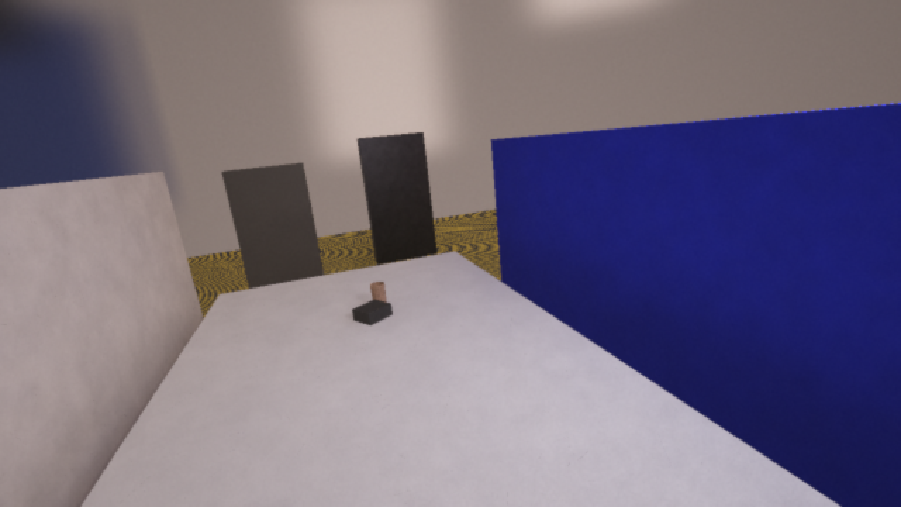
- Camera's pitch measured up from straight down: 75 deg
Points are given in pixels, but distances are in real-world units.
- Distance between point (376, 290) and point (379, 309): 8 centimeters
